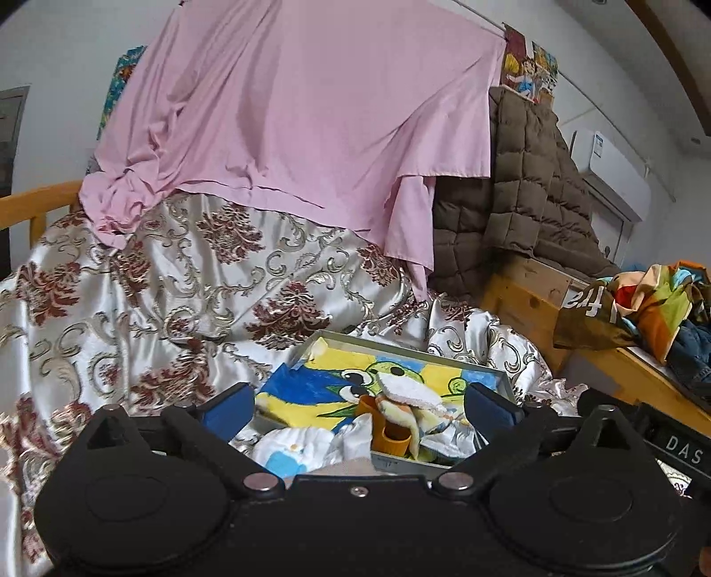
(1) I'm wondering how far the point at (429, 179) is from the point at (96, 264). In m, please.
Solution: 0.830 m
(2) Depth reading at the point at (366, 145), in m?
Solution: 1.047 m
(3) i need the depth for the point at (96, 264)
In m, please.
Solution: 0.469 m
